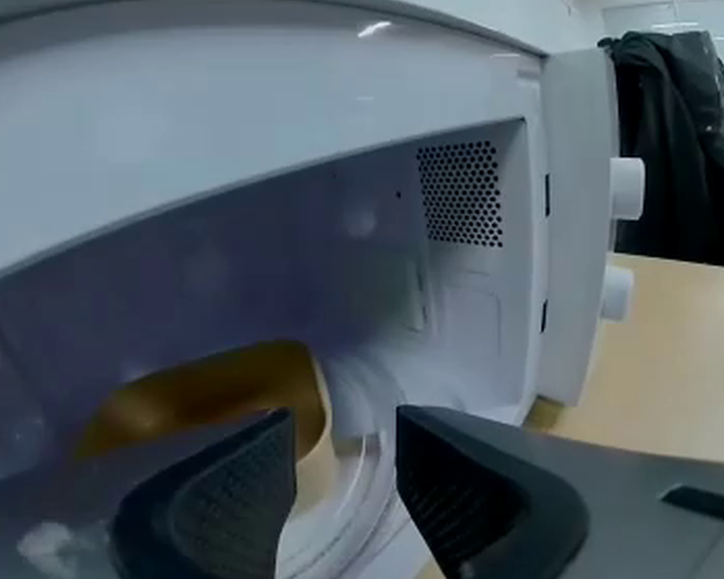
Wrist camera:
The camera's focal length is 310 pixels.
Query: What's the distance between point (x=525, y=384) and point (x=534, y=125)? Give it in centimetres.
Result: 15.3
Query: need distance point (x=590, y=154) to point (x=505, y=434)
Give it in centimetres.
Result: 14.3
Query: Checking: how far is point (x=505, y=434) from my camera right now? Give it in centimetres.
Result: 7.3
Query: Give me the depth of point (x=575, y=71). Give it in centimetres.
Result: 11.7
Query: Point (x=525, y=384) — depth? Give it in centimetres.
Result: 18.9
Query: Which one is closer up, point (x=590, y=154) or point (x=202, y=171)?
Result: point (x=202, y=171)
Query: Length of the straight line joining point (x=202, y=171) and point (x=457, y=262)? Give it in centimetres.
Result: 15.7
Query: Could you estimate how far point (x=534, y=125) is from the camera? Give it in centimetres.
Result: 12.6
